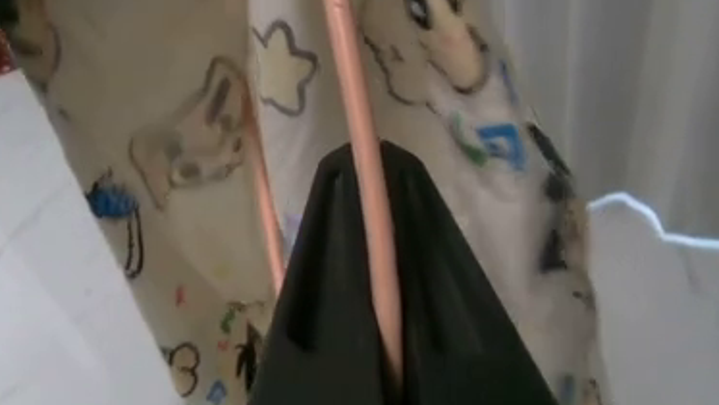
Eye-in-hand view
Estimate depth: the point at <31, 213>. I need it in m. 1.90 metres
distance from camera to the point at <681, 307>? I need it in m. 1.36 metres
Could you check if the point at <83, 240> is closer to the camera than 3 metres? Yes
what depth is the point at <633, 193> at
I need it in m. 1.56 metres
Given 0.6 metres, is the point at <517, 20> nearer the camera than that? No
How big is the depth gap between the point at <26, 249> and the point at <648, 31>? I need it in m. 0.53 metres
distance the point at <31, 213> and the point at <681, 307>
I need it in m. 1.80 metres
